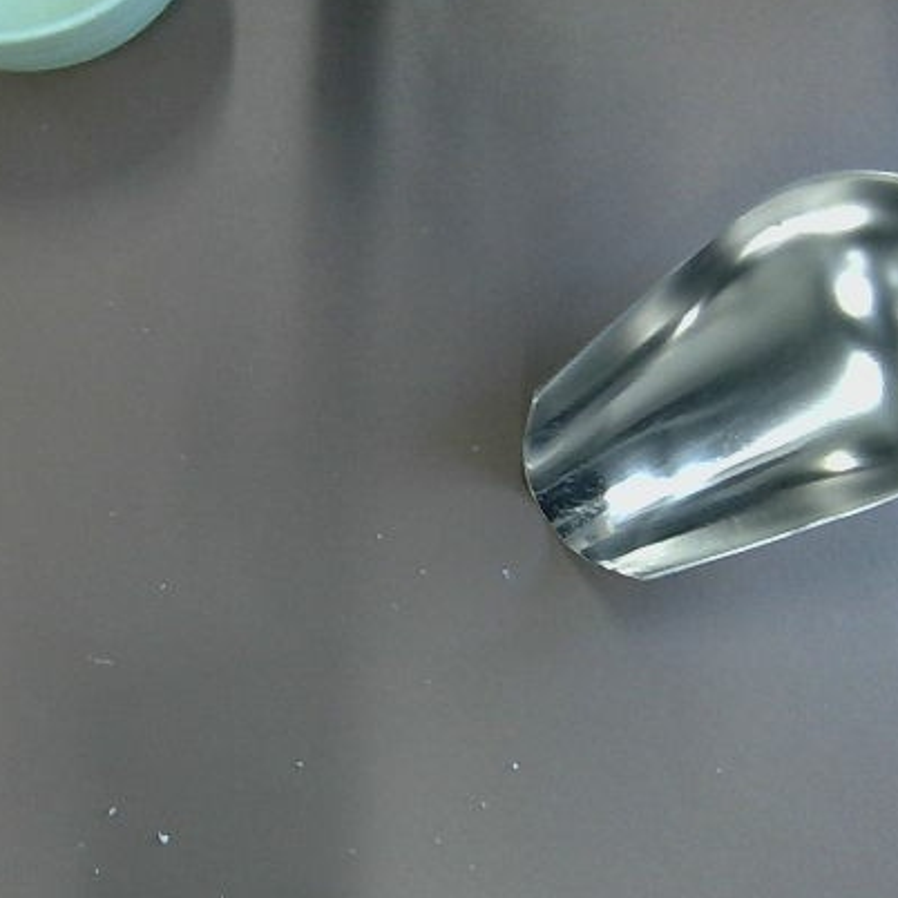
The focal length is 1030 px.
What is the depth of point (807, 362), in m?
0.32
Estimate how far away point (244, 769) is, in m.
0.34
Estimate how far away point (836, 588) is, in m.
0.34
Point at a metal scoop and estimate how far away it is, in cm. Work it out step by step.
Location: (778, 371)
Edges: (749, 211), (850, 514)
Apparent size = sqrt((850 - 749)**2 + (514 - 211)**2) = 319 px
True size ~ 9.8 cm
Depth = focal length * true size / apparent size = 1030 * 9.8 / 319 = 31.6 cm
